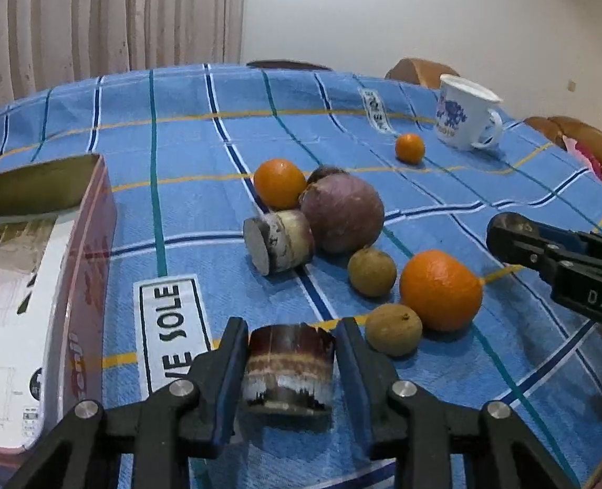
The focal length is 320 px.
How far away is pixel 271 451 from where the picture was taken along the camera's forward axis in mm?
105

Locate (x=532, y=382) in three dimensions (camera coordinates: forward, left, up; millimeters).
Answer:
(135, -131, -77)

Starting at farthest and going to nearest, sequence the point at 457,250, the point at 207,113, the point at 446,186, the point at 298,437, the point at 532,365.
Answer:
the point at 207,113 → the point at 446,186 → the point at 457,250 → the point at 532,365 → the point at 298,437

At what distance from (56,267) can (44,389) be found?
123 mm

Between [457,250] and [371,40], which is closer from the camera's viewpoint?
[457,250]

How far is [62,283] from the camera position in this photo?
0.100m

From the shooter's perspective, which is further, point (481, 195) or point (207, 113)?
point (207, 113)

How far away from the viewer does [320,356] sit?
0.110 meters

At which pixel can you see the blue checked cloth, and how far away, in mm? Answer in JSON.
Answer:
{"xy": [191, 155], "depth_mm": 289}

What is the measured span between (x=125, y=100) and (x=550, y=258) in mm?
457

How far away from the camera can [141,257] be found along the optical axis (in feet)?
0.583

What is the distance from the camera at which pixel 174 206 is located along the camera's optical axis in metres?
0.221

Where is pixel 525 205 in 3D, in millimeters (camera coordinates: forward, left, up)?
(311, -264, 46)

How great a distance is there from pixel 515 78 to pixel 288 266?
9.539 feet

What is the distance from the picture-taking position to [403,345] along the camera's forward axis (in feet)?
0.453

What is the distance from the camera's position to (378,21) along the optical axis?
2030mm

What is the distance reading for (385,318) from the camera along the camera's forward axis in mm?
142

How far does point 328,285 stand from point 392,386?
0.346 ft

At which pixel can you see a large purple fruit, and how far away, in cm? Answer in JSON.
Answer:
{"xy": [342, 214], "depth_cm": 17.5}
